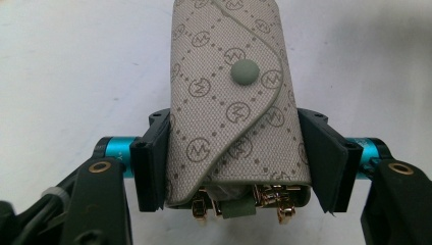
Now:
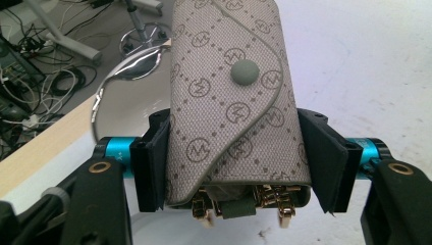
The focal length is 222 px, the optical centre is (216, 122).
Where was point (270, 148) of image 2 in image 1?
moved
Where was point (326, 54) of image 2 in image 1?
[145, 34]
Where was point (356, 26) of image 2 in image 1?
out of view
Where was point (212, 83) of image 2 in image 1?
moved
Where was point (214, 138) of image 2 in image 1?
moved
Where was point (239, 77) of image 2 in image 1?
moved
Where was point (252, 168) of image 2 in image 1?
moved
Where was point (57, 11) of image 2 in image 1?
out of view
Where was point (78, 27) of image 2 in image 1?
out of view
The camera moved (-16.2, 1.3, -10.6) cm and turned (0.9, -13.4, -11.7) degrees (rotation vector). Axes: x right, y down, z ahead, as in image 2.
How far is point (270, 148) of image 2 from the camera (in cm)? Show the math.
Same point in image 1: it moved, so can't triangulate
Estimated depth ~ 7.3 cm
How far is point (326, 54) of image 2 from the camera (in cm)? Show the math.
Same point in image 1: (145, 34)
Lens distortion: small
Corrected for the turn = (145, 34) rotated by (-0.9, 13.4, 11.7) degrees = (217, 34)
Disparity in x = 217 - 326 = -109 px
Pixels from centre = 217 - 216 = 1 px
Depth = (focal length * move right - pixels from centre * move ahead) / disparity = (222 * (-16.2) - 1 * (-10.6)) / (-109) = (-3596.4 - (-10.6)) / (-109) = -3585.8 / (-109) = 32.9 cm
